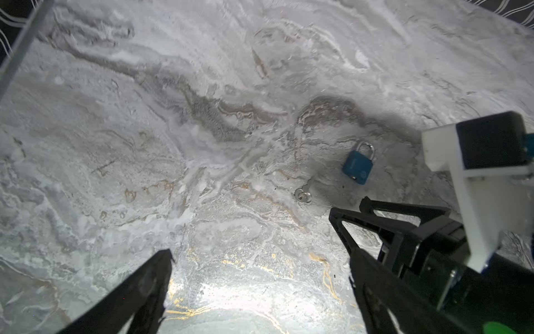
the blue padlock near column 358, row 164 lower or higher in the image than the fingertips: Higher.
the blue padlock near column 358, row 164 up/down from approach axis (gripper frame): Down: 5 cm.
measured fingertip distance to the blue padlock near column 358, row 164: 24 cm.
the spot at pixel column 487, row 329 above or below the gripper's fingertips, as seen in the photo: Below.
